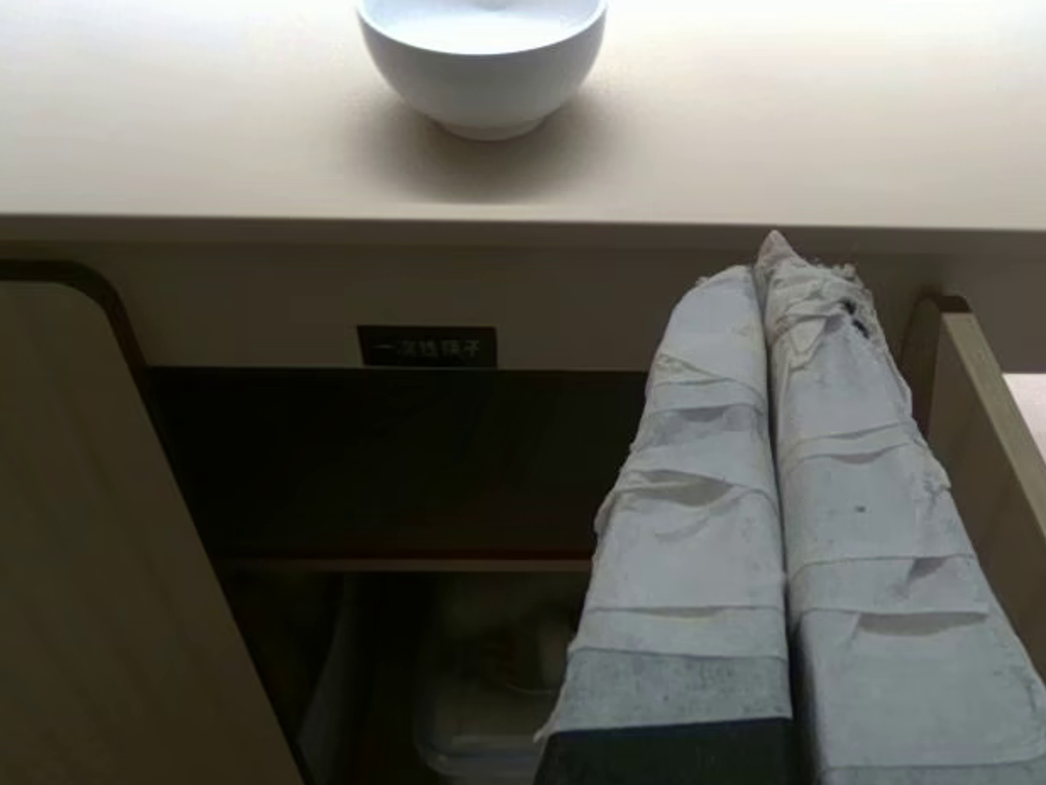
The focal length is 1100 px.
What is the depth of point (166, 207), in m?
0.48
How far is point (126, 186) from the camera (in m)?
0.49
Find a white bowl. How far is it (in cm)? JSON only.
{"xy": [484, 14], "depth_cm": 55.9}
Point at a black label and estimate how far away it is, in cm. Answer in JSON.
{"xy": [393, 344], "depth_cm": 55.6}
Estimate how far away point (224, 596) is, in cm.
68.0
